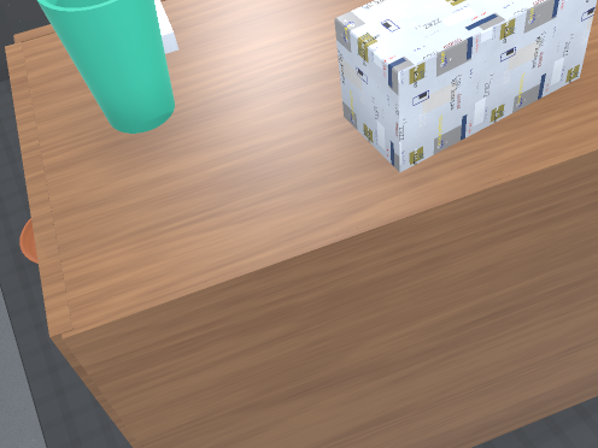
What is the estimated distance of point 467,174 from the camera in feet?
1.427

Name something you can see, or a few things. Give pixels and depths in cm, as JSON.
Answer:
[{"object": "box", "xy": [462, 51], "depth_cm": 39.9}, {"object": "cup", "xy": [111, 36], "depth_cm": 42.8}]

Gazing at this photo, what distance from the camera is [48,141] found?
0.499m

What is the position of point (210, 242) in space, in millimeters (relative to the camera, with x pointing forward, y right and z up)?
(425, -51, -11)

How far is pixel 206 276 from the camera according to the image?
409mm

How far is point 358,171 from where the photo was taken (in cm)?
44.7

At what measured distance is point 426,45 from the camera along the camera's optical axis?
1.300 ft

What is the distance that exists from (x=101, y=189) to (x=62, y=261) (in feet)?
0.188

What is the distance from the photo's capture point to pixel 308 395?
533 millimetres

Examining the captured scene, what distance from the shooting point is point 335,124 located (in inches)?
18.75

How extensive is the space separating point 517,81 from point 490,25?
0.056 m

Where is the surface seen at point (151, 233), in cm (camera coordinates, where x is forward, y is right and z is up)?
(43.5, -8.7, -0.5)

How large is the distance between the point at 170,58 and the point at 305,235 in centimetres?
20.3

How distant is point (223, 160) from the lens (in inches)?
18.39
